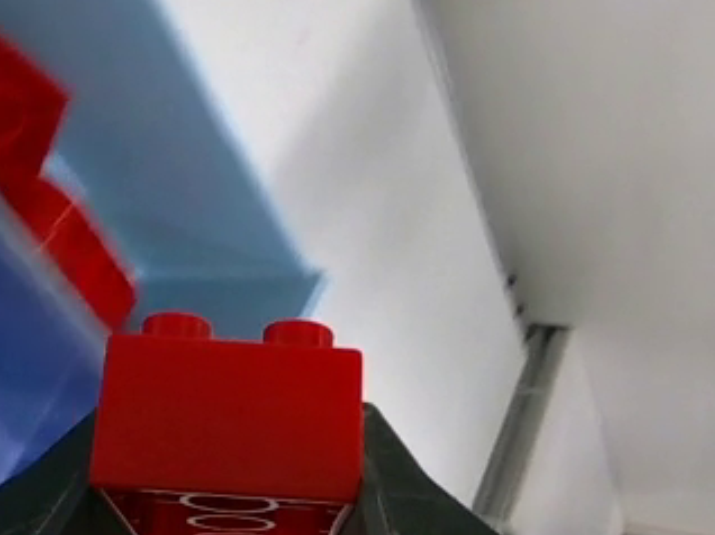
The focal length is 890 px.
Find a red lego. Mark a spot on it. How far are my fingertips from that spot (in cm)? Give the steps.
Where the fingertips would meet: pixel (220, 424), depth ≈ 14.9 cm
Red lego: pixel (228, 419), depth ≈ 10.5 cm
Forward = object depth − fingertip depth = 10.5 − 14.9 = -4.4 cm
Right of the fingertips ≈ 0.3 cm
Down from the fingertips ≈ -0.5 cm
Straight-line distance = √(forward² + right² + down²) = √((-4.4)² + 0.3² + (-0.5)²) = 4.4 cm
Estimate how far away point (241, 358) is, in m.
0.11
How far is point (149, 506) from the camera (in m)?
0.12
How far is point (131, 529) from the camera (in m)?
0.13
